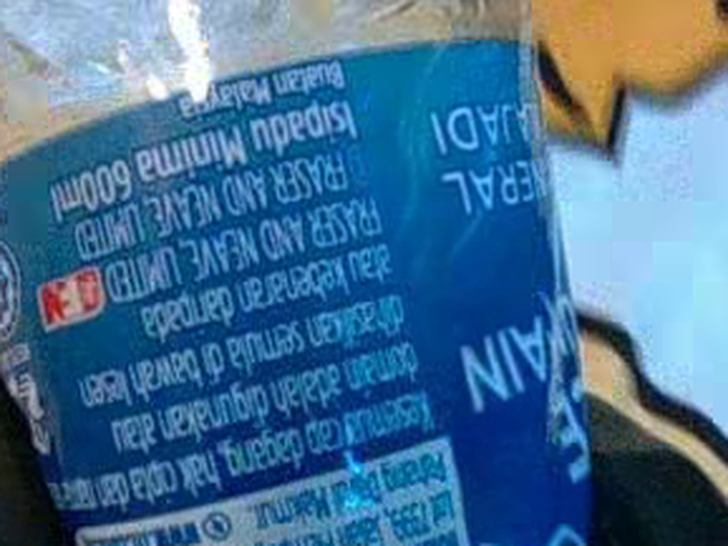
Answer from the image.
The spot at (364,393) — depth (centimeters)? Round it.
about 7 centimeters
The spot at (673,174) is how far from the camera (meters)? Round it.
about 0.23 meters
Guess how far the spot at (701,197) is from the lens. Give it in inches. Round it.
about 9 inches
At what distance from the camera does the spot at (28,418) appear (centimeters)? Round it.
about 7 centimeters
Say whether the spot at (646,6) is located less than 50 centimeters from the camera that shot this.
yes
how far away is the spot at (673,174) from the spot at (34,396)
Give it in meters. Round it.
about 0.19 meters
